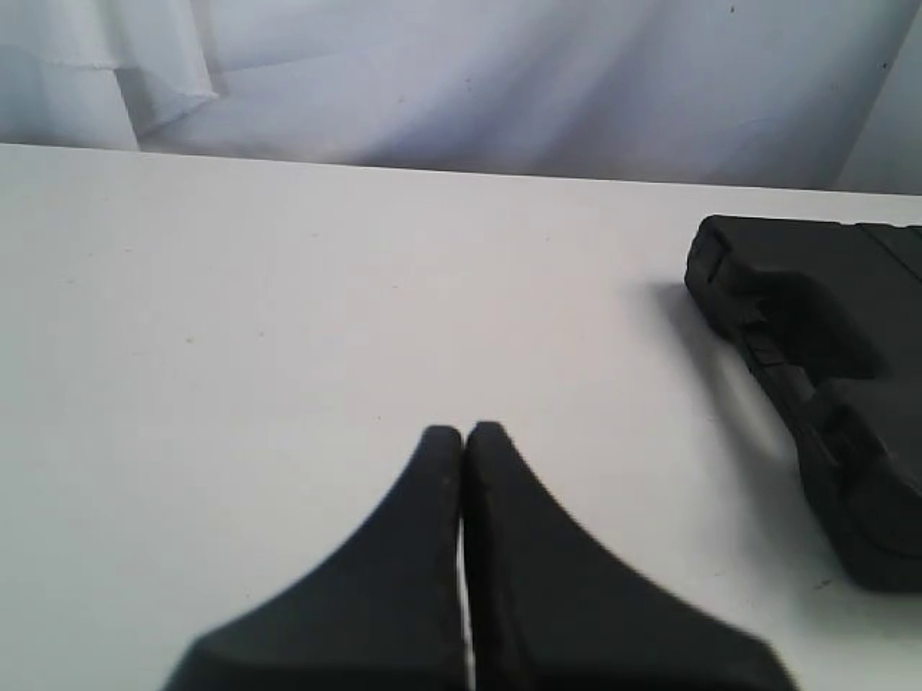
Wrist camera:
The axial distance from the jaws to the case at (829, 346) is 26.6 cm.
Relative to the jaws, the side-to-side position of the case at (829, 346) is 20.5 cm to the right.
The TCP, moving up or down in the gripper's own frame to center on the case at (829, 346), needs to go 8.5 cm down.
